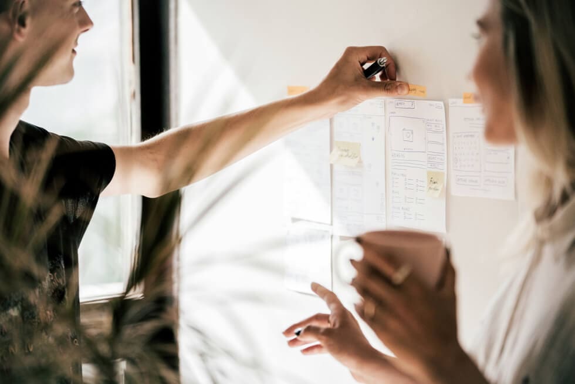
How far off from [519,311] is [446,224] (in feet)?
1.80

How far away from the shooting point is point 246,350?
2.45 m

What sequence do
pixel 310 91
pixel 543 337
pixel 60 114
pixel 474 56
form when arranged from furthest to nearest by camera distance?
1. pixel 60 114
2. pixel 310 91
3. pixel 474 56
4. pixel 543 337

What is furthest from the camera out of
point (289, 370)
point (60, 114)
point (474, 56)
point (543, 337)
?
point (60, 114)

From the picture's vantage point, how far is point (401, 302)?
113 centimetres

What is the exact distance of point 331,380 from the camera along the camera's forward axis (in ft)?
6.75

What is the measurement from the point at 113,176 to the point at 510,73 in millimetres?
1095

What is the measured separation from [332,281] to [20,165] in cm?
128

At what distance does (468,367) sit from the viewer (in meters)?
1.09

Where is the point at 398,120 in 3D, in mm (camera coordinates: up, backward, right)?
(209, -1746, 324)

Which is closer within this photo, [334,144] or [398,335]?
[398,335]

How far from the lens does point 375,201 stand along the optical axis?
6.07 ft

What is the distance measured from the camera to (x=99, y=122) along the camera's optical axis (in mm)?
2838

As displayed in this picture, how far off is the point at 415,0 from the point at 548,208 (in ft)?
2.48

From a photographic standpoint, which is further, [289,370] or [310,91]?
[289,370]

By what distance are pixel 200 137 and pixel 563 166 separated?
2.67ft

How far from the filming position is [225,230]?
2604mm

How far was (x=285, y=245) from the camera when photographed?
70 cm

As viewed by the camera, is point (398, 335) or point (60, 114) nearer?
point (398, 335)

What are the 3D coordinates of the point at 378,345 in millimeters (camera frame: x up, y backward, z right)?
(-445, -1727, 263)

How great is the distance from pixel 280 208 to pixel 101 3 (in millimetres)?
1385

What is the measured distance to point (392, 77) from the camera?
1672 millimetres

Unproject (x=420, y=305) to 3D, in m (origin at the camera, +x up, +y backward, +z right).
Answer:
(-0.21, -1.12, 0.25)
